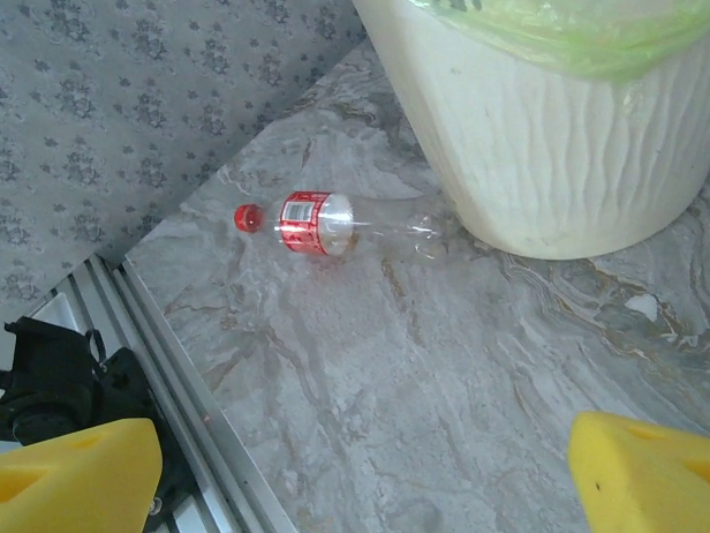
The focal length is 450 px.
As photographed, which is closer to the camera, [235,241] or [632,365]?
[632,365]

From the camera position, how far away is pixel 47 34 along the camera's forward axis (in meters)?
0.495

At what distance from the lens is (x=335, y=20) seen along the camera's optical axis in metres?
0.696

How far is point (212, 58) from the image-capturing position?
615 mm

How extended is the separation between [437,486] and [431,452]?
22 millimetres

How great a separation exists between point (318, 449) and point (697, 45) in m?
0.344

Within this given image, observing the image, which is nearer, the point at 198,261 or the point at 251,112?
the point at 198,261

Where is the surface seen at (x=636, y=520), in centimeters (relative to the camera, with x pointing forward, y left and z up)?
(7.2, -4.6, -4.2)

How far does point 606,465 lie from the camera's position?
80 mm

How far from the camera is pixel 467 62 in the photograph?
224 mm

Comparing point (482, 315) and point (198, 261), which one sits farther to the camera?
point (198, 261)

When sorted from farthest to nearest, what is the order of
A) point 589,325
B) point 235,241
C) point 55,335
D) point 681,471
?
point 235,241
point 55,335
point 589,325
point 681,471

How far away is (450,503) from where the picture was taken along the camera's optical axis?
299 millimetres

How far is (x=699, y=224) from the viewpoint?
33.4 cm

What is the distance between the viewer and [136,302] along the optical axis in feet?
1.808

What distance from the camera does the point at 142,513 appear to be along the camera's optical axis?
8.9cm

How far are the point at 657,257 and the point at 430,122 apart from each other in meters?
0.202

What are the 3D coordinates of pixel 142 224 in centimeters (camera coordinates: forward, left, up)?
(67.0, 31.6, 6.3)

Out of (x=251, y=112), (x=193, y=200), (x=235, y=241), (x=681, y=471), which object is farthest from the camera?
(x=251, y=112)

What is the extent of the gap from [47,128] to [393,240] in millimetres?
441

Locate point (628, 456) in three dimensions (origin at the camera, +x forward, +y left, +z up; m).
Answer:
(0.074, -0.046, -0.032)

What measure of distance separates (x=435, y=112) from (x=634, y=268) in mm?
197

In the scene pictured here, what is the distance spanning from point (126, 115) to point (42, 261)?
8.98 inches
